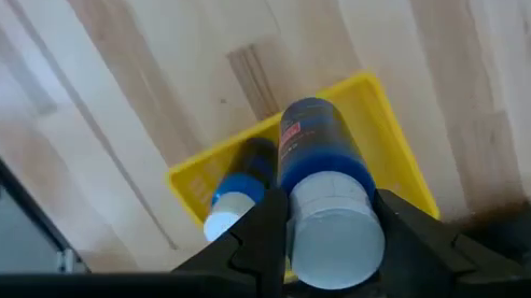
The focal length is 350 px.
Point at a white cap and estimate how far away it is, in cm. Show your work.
Position in the image: (337, 251)
Opposite edges: (337, 172), (337, 288)
Apparent size = 288 - 172 = 116 px
True size ≈ 3.2 cm
Depth = focal length × true size / apparent size = 350 × 3.2 / 116 = 9.7 cm
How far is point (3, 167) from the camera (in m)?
0.312
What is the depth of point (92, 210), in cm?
32.4
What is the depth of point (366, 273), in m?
0.093
